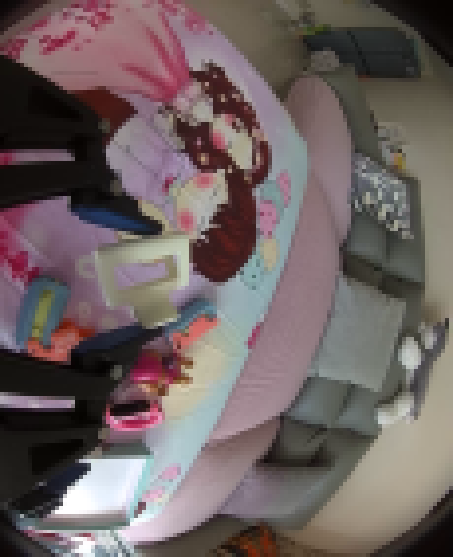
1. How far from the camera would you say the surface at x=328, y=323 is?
Approximately 0.672 metres.
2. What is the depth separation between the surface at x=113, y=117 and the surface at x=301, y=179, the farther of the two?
Just about 0.257 metres.
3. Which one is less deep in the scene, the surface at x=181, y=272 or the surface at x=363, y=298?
The surface at x=181, y=272, I think.
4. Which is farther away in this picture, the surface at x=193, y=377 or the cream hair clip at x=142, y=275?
The surface at x=193, y=377 is further away.
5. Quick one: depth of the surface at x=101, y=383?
Looks like 0.063 metres.
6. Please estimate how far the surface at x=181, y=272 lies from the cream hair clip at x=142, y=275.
Around 0.102 metres, point to point.
